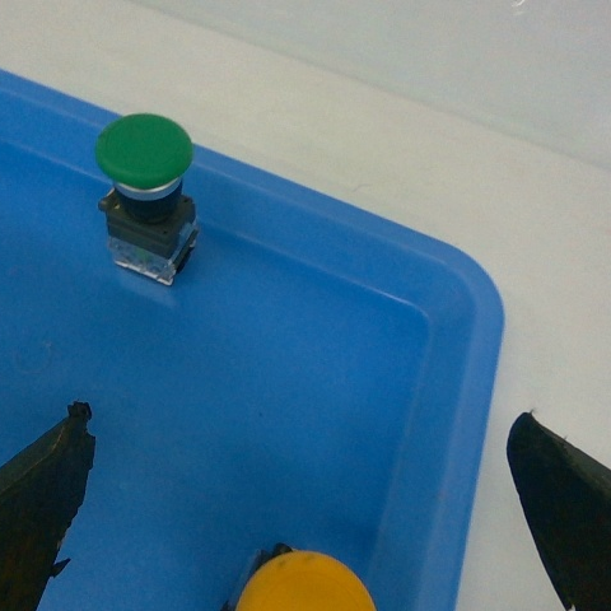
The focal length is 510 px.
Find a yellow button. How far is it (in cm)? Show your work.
Pixel: (298, 579)
Opposite edges: (250, 581), (360, 581)
Span in the image = 360 − 250 = 110 px
True span ≈ 2.9 cm
Depth = focal length × true span / span in the image = 510 × 2.9 / 110 = 13.4 cm
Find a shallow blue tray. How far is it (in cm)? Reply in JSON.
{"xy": [292, 395], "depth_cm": 23.7}
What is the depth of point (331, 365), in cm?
24.7
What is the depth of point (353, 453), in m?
0.227
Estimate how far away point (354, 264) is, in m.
0.265
